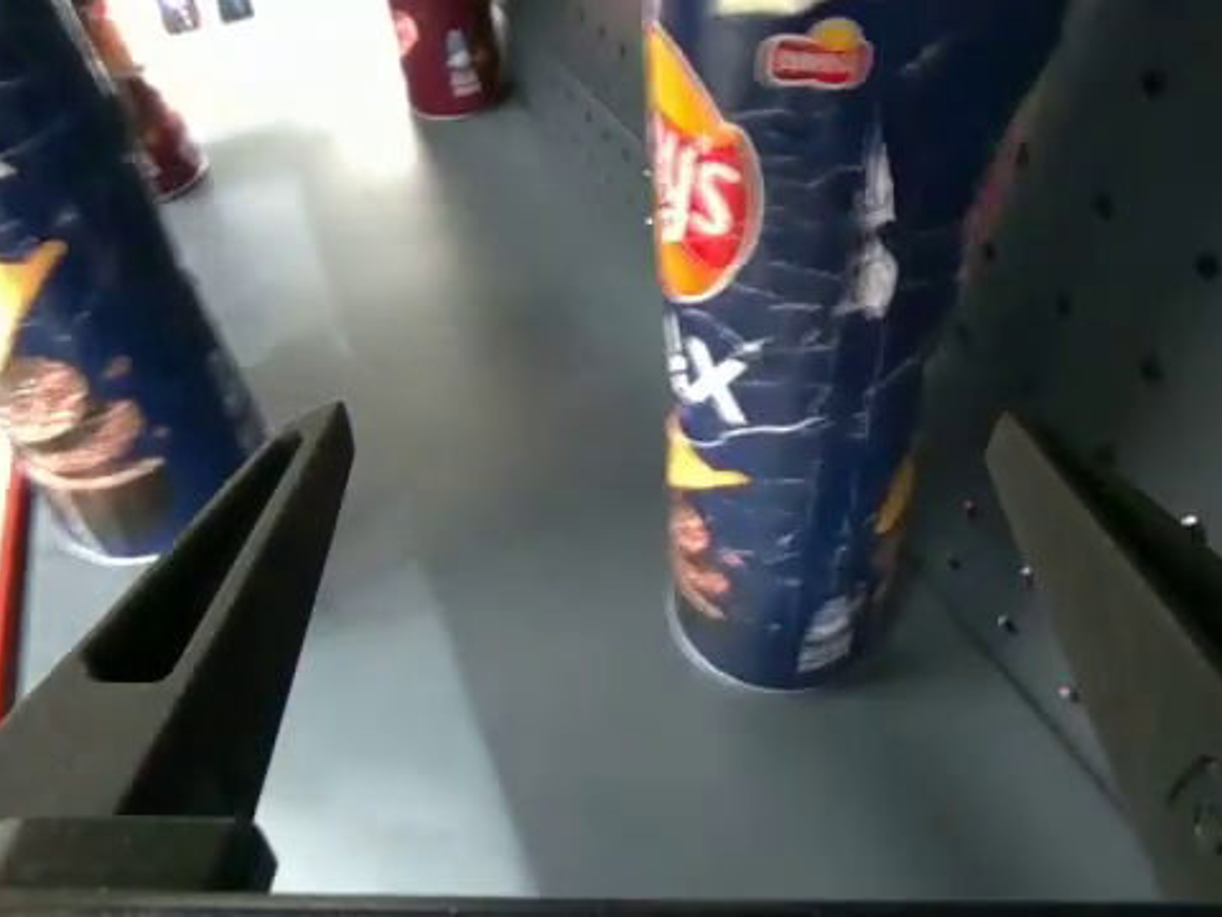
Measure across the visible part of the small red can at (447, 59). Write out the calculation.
Physical size ≈ 6.1 cm
Endpoints: (400, 59), (502, 59)
Size in pixels = 502 - 400 = 102 px
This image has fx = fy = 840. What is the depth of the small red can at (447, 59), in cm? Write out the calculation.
Distance from the camera = focal length × physical size / size in pixels = 840 × 6.1 / 102 = 50.2 cm
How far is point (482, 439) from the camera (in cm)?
33.4
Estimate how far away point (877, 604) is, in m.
0.24
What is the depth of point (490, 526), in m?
0.31
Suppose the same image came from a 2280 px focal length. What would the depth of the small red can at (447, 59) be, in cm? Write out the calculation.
Distance from the camera = focal length × physical size / size in pixels = 2280 × 6.1 / 102 = 136.4 cm
